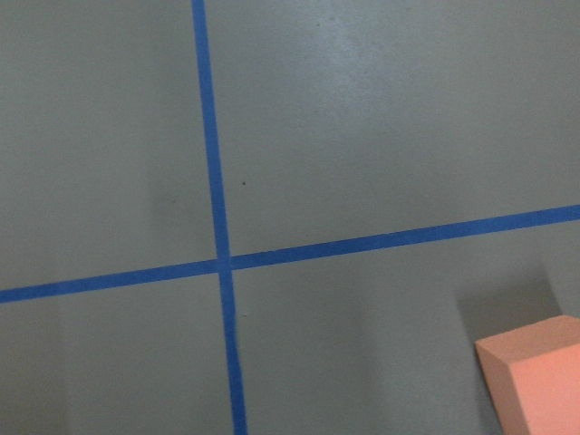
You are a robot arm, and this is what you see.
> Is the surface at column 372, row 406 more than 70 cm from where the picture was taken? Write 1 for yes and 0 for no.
0
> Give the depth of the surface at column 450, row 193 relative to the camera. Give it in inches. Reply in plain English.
The depth of the surface at column 450, row 193 is 11.4 in.
